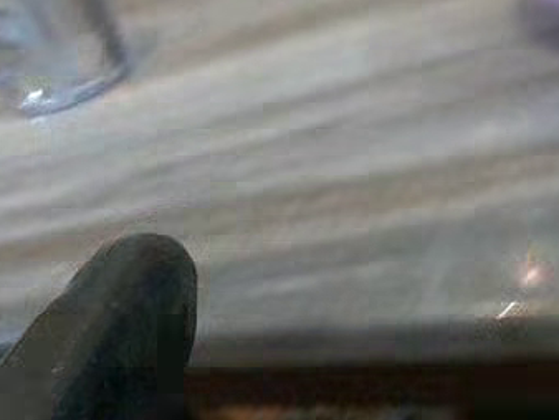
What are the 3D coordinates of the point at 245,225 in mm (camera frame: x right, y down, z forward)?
(-11, 5, 233)

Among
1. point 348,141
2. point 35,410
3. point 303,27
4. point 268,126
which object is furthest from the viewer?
point 303,27

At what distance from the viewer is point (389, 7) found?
1.170ft

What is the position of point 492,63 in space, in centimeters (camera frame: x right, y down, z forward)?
(8.5, -5.9, 26.2)

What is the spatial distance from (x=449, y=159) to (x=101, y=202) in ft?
0.485

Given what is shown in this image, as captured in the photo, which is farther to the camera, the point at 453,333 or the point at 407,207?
the point at 407,207

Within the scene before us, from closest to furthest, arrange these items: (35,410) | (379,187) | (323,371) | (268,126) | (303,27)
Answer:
(35,410), (323,371), (379,187), (268,126), (303,27)

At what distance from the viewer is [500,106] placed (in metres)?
0.234

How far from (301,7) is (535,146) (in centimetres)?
23.4

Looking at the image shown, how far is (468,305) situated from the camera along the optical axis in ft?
0.546

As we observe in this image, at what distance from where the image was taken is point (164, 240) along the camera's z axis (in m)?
0.100

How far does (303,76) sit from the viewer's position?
32.0cm

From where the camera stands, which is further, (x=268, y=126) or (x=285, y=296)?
(x=268, y=126)

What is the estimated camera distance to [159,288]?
88mm

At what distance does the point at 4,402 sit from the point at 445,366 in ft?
0.421

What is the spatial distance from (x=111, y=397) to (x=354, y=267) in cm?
12.9

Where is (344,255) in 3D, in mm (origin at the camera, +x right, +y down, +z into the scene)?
(20, 14, 201)

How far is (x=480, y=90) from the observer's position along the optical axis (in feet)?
0.816

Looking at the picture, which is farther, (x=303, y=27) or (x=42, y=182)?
(x=303, y=27)

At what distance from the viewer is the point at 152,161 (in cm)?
30.5

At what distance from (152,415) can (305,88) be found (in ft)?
0.787

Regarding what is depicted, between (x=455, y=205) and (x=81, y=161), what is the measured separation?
20.1cm

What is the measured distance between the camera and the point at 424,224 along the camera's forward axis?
19.7 cm
